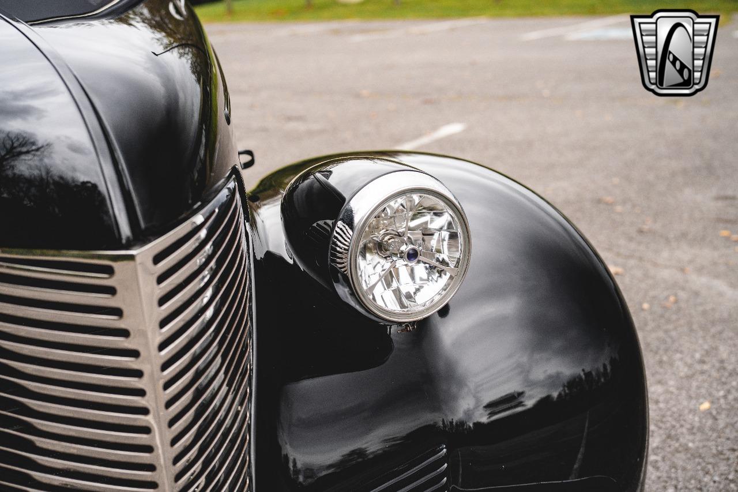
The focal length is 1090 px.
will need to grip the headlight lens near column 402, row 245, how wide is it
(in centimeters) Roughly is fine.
19 cm
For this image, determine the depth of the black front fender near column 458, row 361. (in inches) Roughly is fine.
62 in
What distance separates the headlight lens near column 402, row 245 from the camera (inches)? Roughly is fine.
60 in
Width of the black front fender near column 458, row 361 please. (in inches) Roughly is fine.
22 in
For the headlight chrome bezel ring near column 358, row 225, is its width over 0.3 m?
No
